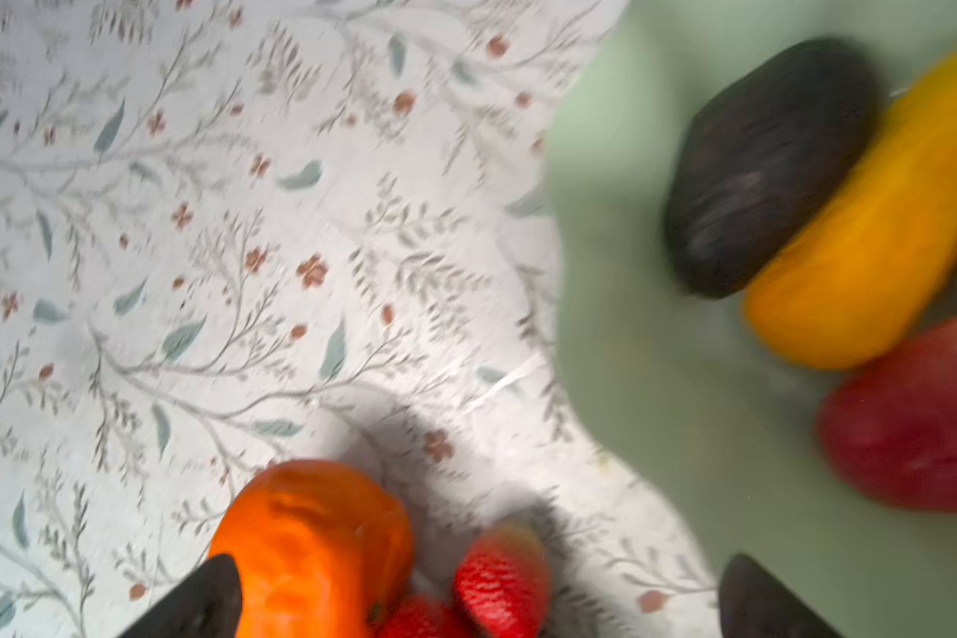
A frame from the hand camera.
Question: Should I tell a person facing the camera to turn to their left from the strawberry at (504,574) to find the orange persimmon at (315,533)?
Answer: no

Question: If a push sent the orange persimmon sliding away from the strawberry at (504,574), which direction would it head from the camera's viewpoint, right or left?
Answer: left

